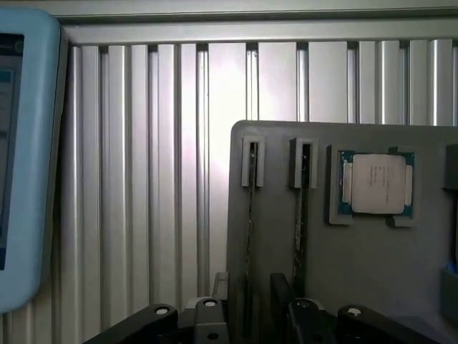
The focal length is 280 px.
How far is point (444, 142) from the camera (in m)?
0.211
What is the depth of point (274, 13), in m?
0.221
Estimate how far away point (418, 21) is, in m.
0.219
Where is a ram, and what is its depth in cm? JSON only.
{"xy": [251, 214], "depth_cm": 21.3}
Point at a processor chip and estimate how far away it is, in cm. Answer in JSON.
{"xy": [375, 183], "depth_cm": 19.9}
